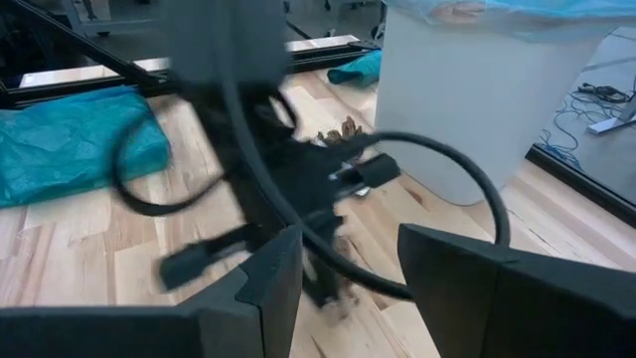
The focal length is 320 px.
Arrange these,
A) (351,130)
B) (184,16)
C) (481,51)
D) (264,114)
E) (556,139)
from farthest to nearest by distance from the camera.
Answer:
(556,139), (351,130), (481,51), (264,114), (184,16)

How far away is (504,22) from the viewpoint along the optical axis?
29.3 centimetres

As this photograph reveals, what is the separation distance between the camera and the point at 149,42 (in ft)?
8.824

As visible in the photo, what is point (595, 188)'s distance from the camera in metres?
0.441

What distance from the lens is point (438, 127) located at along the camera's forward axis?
399 millimetres

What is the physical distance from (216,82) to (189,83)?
14 millimetres

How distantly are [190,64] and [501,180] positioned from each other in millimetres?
406

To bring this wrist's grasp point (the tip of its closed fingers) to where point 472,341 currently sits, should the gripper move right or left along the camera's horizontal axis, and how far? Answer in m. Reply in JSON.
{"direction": "right", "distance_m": 0.021}

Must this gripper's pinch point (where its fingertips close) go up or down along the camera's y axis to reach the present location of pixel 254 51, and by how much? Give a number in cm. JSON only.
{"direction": "up", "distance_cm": 8.2}

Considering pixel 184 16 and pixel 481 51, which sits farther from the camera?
pixel 481 51

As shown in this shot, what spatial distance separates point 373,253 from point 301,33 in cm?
325.6

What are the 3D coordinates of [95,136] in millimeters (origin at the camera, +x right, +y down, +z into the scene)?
(-322, -64, 458)

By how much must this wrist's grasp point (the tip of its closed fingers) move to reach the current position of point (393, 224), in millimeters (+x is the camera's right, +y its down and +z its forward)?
(79, 34, 282)

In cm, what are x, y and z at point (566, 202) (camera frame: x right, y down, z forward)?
(34.1, 2.9, 43.8)

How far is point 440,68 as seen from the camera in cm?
36.3

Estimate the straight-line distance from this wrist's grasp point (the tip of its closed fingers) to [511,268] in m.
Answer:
0.057

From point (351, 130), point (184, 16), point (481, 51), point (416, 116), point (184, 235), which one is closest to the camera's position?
point (184, 16)

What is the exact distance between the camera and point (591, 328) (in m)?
0.039

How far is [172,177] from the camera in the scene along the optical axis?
1.426 ft

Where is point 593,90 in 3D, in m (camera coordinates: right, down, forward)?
(2.360, -0.777, 2.734)

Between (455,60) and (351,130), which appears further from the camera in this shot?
(351,130)

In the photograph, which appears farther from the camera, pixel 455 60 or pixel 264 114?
pixel 455 60

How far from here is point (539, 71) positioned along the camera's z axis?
310 mm

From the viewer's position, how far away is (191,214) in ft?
1.274

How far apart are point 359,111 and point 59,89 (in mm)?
531

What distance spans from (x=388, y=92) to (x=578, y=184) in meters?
0.308

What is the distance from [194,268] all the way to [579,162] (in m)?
2.408
